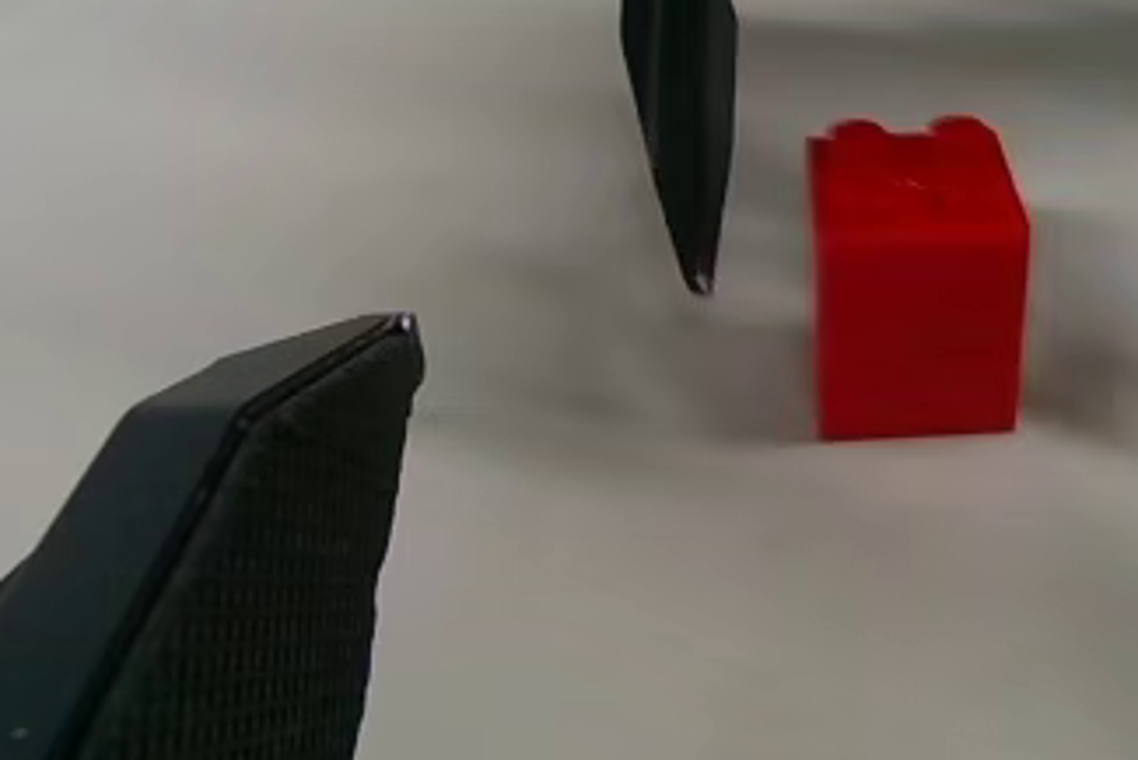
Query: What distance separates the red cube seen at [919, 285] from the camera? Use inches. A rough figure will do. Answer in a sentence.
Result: That's 8 inches.
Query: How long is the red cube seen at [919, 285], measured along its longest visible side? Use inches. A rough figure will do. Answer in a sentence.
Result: It measures roughly 2 inches.
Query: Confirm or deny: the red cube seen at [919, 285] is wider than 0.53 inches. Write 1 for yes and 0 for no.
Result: 1
